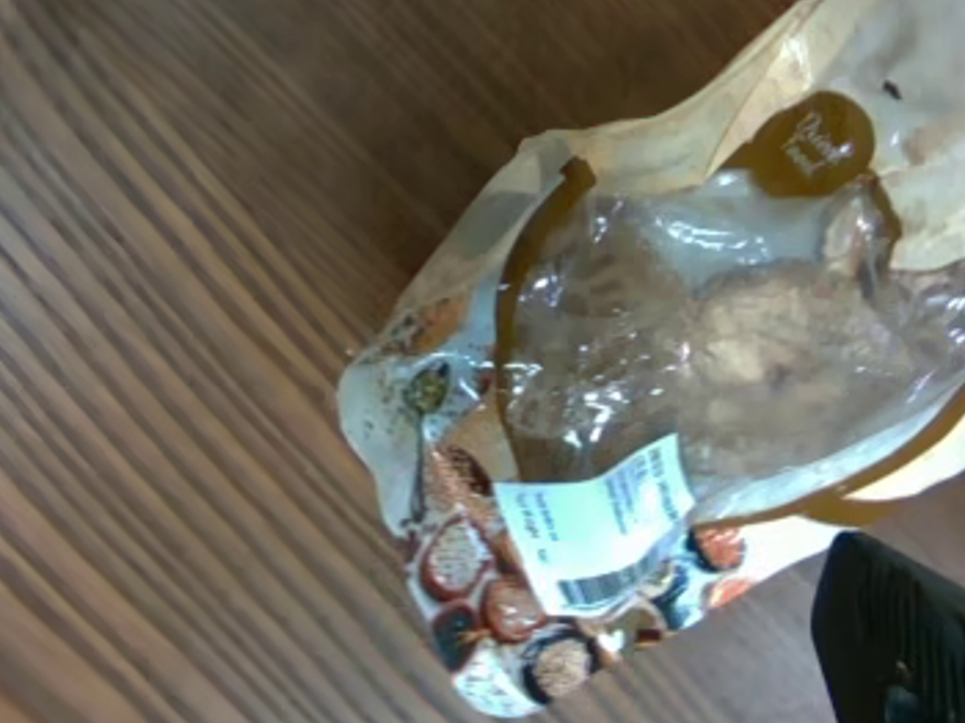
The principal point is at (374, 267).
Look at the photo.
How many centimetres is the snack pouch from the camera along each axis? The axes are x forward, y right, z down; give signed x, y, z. (17.0, 7.8, 0.5)
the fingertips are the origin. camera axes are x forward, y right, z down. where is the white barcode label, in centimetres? (9.3, 4.7, 2.6)
